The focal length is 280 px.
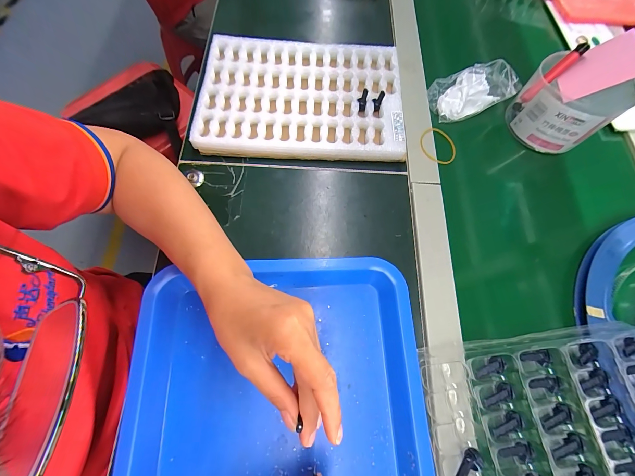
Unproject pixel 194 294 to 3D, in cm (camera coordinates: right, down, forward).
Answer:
(-13.4, 6.2, 30.0)

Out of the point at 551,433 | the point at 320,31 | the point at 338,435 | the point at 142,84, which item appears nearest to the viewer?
the point at 338,435

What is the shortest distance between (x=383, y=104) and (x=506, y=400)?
1.198 ft

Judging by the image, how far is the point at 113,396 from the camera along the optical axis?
1.011 feet

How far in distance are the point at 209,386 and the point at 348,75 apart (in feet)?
1.391

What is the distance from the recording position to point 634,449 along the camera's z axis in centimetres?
24.9

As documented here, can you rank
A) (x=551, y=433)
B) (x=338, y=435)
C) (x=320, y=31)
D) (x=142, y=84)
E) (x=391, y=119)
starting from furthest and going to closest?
(x=142, y=84)
(x=320, y=31)
(x=391, y=119)
(x=551, y=433)
(x=338, y=435)

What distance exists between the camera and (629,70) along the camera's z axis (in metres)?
0.306

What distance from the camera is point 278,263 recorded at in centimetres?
28.9

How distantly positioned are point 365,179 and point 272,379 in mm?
262

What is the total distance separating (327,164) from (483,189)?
1.924ft

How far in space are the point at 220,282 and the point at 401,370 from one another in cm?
19.8

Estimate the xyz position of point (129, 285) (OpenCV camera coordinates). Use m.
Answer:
(-0.277, 0.070, 0.409)

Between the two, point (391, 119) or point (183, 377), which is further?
point (391, 119)

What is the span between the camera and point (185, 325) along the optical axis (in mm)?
288

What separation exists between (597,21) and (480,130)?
11.15 inches

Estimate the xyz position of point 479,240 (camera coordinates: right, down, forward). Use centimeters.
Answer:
(49.8, 0.7, 84.9)

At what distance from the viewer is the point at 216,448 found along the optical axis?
25.5cm

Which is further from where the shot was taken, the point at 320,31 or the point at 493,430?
the point at 320,31

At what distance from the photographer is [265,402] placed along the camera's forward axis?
269 mm

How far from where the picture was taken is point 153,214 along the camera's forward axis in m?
0.260

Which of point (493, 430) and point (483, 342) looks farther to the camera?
point (483, 342)

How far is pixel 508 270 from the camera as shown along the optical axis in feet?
2.365
